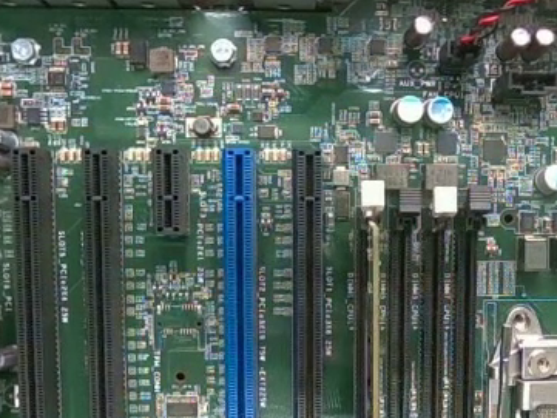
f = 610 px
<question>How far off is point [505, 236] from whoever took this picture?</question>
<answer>Roughly 19 centimeters.</answer>
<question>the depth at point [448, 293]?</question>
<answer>Around 18 centimeters.</answer>
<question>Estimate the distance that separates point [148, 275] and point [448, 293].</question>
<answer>Roughly 9 centimeters.</answer>
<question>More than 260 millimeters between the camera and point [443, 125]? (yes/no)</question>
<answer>no</answer>
